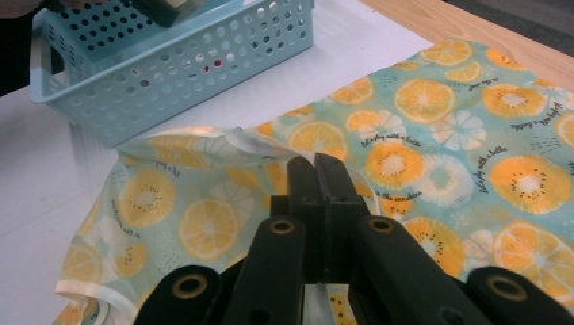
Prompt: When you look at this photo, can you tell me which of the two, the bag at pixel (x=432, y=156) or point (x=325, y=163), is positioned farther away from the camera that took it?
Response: bag at pixel (x=432, y=156)

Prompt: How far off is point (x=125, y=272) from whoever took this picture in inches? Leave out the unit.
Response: 8.1

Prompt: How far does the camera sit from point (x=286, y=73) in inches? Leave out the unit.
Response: 13.4

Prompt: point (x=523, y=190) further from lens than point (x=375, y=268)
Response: yes

